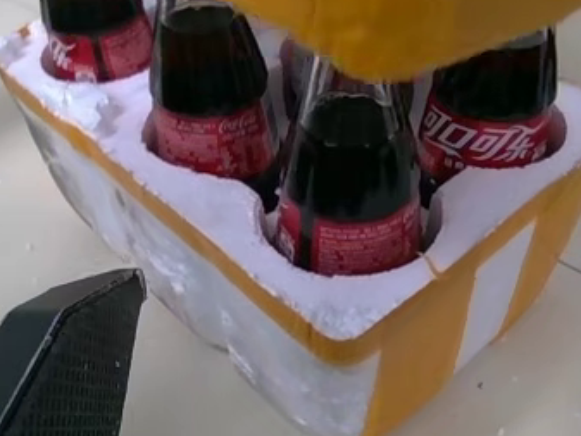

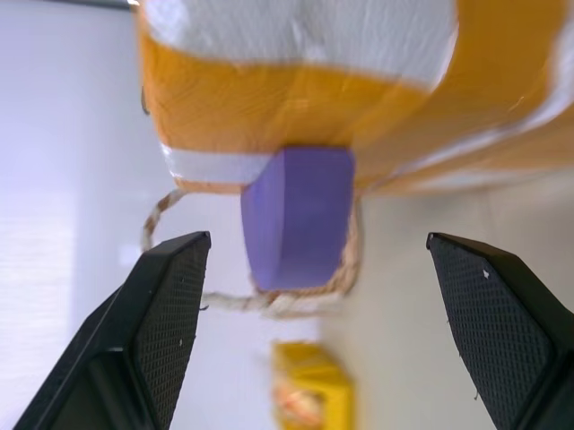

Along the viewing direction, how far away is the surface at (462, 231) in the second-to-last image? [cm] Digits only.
22.8
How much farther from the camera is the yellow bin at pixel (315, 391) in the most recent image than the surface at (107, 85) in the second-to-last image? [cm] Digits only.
15.1
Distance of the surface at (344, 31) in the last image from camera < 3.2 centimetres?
no
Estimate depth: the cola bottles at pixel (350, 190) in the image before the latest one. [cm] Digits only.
20.9
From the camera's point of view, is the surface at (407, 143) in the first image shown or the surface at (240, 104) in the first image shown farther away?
surface at (240, 104) in the first image shown
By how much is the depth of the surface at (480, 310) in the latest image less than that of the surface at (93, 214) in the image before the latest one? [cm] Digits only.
26.2
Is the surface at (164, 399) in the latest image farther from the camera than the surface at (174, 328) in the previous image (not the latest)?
no
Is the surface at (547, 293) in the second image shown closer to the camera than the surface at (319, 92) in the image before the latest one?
yes
